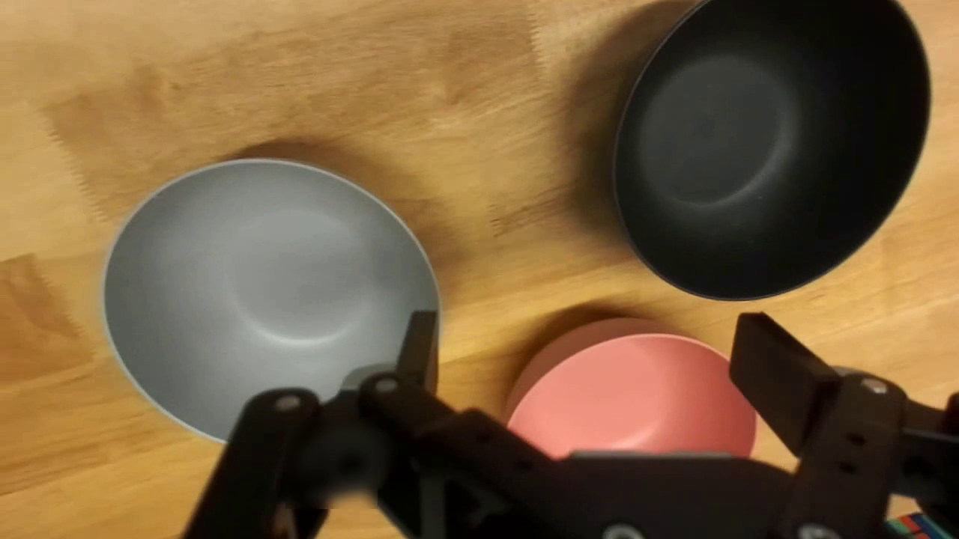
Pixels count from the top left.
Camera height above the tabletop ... 33.3 centimetres
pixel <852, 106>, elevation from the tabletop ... 3.4 centimetres
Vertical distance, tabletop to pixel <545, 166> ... 0.0 centimetres
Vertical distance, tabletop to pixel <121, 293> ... 5.1 centimetres
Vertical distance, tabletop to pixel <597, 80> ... 0.0 centimetres
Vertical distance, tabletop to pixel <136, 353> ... 5.3 centimetres
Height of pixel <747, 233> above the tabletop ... 2.2 centimetres
